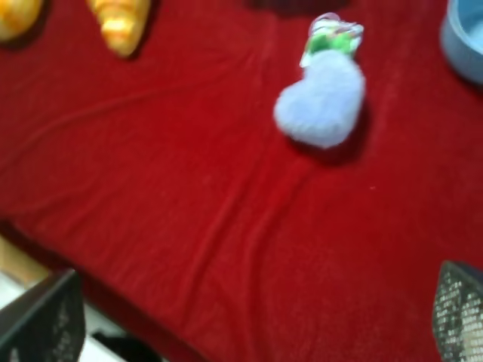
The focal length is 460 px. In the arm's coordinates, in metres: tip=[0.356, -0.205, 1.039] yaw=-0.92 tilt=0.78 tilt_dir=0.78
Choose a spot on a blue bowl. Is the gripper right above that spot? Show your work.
Blue bowl: pixel (462, 32)
Spot straight below the gripper: (278, 345)
Offset right in the picture ≈ 0.176 m
Offset up in the picture ≈ 0.264 m
Picture right, in the arm's axes = (cos(yaw), sin(yaw)) = (cos(-0.92), sin(-0.92)) = (0.606, -0.796)
Picture up, in the arm's axes = (-sin(yaw), cos(yaw)) = (0.796, 0.606)
Move = offset right × picture right + offset up × picture up = 0.176 × (0.606, -0.796) + 0.264 × (0.796, 0.606) = (0.317, 0.020) m
Target = tip + move = (0.356, -0.205) + (0.317, 0.020) = (0.673, -0.185) m
Distance to move = √(0.317² + 0.020²) = 0.318 m
Lined up (within 0.02 m)? 0.318 ≥ 0.02, so no
